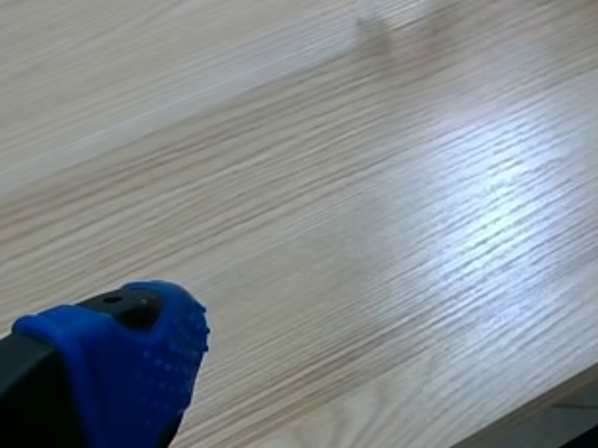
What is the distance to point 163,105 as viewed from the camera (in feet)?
1.254

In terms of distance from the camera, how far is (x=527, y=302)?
279 millimetres

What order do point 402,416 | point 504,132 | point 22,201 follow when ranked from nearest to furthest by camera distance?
point 402,416
point 504,132
point 22,201

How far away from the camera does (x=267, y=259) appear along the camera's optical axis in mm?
316

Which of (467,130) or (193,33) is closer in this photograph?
(467,130)

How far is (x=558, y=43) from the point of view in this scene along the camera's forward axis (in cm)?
35.5

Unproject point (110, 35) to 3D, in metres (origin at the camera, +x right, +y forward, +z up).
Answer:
(-0.094, 0.420, 0.096)

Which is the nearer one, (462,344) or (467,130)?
(462,344)

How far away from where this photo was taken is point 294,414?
0.274m

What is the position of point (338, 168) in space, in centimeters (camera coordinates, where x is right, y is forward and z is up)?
(1.8, 33.7, 2.4)

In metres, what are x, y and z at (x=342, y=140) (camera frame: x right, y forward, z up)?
(0.020, 0.346, 0.037)

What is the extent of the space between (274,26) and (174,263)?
0.475ft

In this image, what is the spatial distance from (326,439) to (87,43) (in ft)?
0.840

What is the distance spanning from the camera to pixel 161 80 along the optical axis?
393mm

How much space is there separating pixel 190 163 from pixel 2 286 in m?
0.093

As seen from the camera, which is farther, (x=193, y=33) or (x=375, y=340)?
(x=193, y=33)

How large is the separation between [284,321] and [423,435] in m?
0.072

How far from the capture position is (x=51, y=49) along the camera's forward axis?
0.423m

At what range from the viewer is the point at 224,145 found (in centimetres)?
35.9

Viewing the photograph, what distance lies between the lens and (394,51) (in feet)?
1.226

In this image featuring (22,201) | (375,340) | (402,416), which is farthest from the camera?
(22,201)

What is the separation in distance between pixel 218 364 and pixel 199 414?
2.1cm
